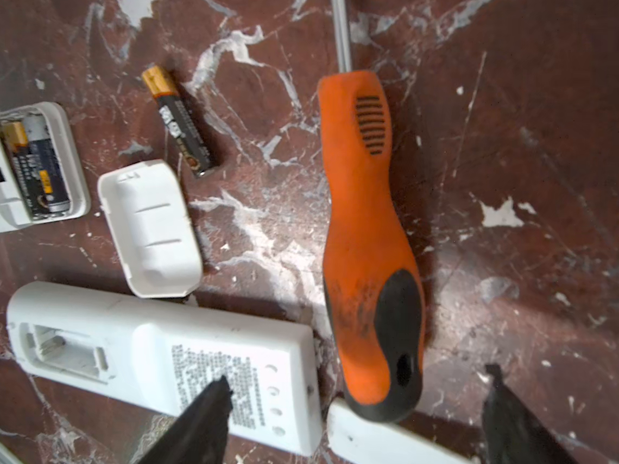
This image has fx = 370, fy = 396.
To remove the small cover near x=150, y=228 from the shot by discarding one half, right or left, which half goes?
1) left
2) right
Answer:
1
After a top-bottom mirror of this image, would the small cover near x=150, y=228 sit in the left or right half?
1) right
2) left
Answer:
2
